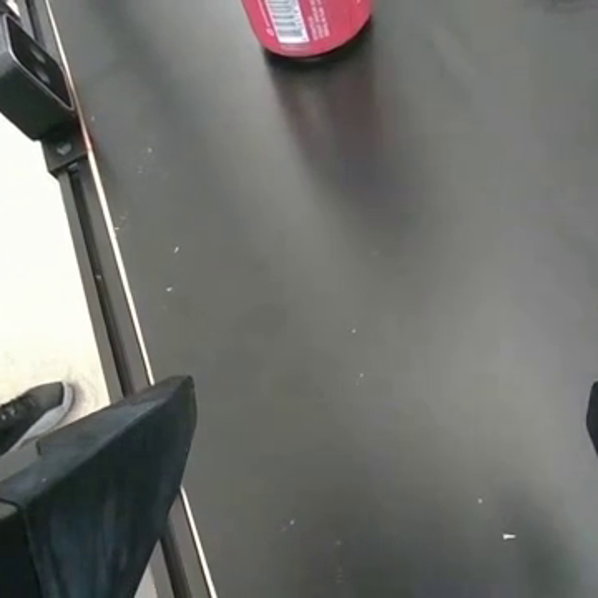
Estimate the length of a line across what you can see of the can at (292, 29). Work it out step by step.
Real span ≈ 5.6 cm
Endpoints: (253, 29), (361, 29)
Apparent span = 361 - 253 = 108 px
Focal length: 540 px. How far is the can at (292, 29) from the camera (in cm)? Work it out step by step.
Depth = focal length × real span / apparent span = 540 × 5.6 / 108 = 28.0 cm
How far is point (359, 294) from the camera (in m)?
0.233
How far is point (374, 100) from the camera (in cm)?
27.0
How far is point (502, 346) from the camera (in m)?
0.211
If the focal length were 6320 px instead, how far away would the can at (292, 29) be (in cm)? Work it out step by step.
Depth = focal length × real span / apparent span = 6320 × 5.6 / 108 = 327.7 cm
